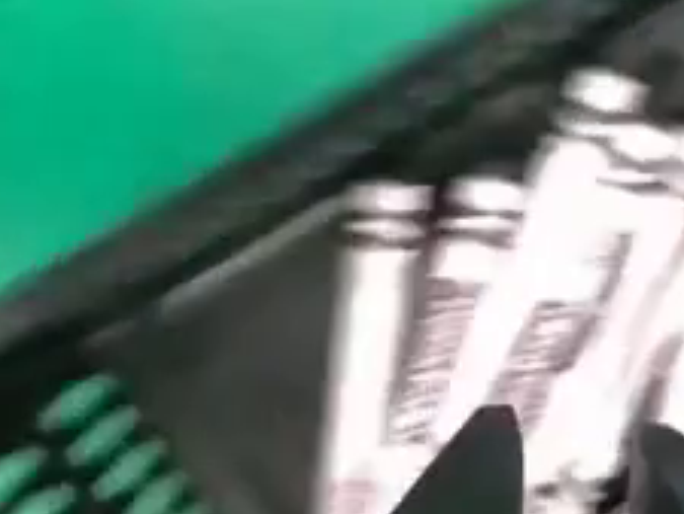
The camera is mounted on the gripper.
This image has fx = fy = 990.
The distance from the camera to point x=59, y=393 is 15.9 cm.
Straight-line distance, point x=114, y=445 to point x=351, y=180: 5.7 cm.
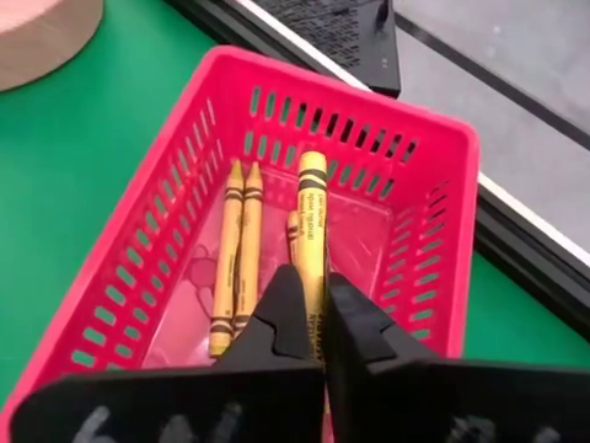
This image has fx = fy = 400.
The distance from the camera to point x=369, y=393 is 6.5 cm.
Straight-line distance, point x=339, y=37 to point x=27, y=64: 54.0 cm.
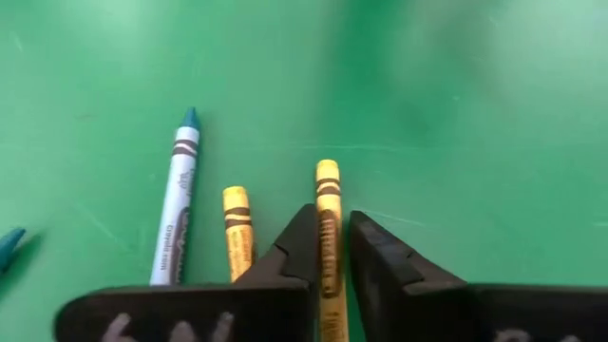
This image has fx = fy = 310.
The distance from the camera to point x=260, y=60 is 13.4 cm.
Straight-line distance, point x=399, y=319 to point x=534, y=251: 7.3 cm.
